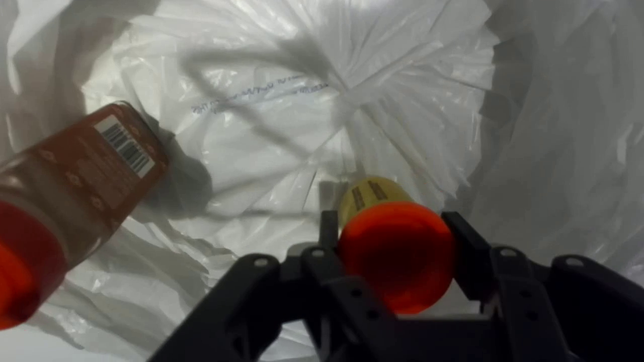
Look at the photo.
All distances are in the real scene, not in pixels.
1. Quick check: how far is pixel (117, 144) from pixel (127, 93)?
About 3.7 centimetres, straight-line.
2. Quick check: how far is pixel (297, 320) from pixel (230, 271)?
About 2.7 centimetres, straight-line.
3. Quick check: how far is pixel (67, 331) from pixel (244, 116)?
About 12.7 centimetres, straight-line.
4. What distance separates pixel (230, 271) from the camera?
Somewhere near 11.4 centimetres.
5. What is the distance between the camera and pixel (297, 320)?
About 12.0 centimetres from the camera.
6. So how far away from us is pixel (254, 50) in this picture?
I'd estimate 17.2 centimetres.
